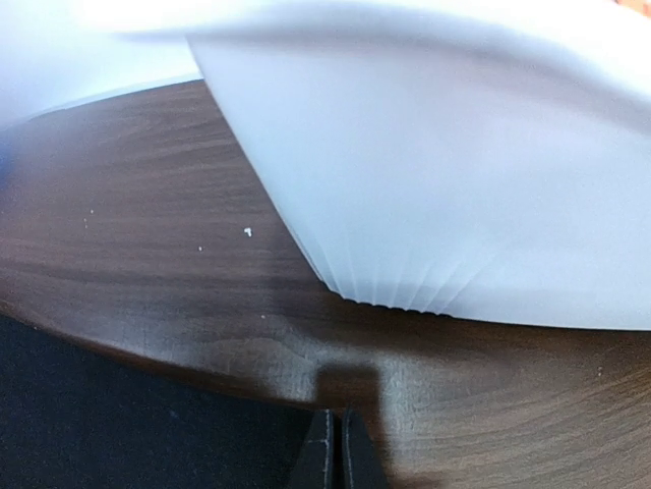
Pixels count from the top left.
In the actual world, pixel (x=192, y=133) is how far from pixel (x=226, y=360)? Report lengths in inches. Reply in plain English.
Close to 6.9 inches.
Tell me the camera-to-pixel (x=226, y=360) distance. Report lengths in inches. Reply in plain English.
It's about 6.8 inches away.
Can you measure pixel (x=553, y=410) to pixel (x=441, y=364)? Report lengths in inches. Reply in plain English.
The distance is about 2.9 inches.
